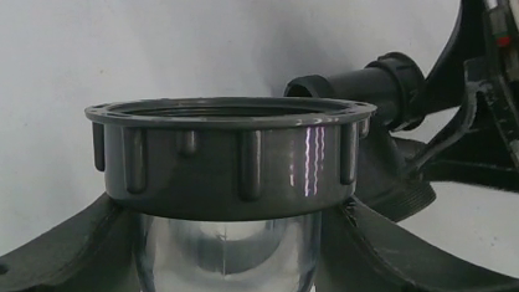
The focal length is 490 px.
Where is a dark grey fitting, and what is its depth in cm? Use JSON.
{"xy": [196, 159], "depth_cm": 9.6}
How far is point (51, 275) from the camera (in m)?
0.073
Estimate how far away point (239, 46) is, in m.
0.416
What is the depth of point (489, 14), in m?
0.269
